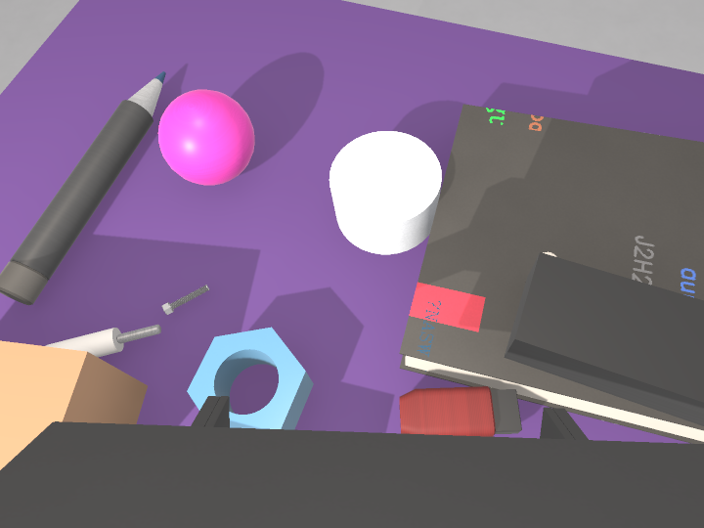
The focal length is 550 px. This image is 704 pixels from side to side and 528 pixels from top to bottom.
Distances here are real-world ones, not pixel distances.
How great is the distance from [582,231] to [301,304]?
0.118 meters

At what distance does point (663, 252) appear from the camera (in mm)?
209

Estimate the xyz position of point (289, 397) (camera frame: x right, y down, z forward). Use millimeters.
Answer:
(-22, 48, 197)

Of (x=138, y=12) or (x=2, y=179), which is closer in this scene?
(x=2, y=179)

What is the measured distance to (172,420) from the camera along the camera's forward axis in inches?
8.54

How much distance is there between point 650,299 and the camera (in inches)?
7.05

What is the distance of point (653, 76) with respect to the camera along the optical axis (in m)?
0.273

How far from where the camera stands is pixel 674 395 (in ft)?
0.550

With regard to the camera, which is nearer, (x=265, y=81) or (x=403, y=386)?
(x=403, y=386)

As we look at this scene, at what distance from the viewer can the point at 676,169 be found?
0.735 ft

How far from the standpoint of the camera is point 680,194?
0.219 metres

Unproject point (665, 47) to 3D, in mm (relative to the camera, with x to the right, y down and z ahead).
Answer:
(775, -535, 1350)

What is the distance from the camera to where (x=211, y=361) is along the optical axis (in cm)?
20.5

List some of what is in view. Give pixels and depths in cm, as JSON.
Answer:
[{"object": "block", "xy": [612, 335], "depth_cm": 17.5}, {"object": "cylinder", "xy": [385, 191], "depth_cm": 22.4}, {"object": "bolt", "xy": [184, 299], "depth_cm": 23.6}, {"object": "book", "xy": [560, 212], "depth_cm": 22.0}, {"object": "nut", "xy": [243, 356], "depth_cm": 21.2}, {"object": "plug", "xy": [460, 412], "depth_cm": 19.2}]

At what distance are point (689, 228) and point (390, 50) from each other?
0.171 m

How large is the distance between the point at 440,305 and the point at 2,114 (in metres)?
0.261

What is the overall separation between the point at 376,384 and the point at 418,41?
188 millimetres
